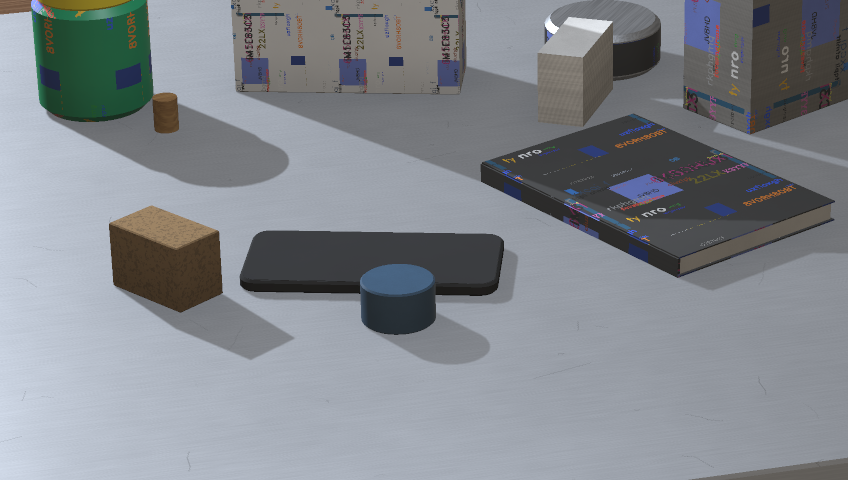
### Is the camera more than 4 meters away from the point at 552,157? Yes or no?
No.

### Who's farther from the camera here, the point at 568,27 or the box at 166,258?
The point at 568,27.

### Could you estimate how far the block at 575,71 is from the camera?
About 2.0 meters.

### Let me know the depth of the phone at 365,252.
About 1.8 meters.

